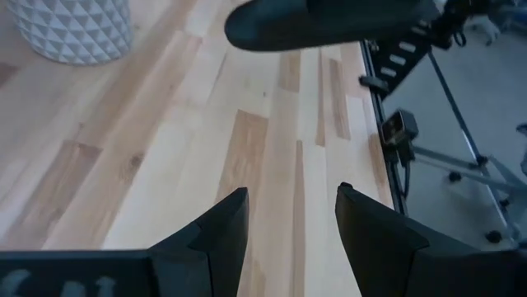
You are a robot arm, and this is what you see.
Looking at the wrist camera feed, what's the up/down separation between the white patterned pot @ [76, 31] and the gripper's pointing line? up: 8.2 cm
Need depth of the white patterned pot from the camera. 31.4 cm
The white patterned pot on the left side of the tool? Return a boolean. true
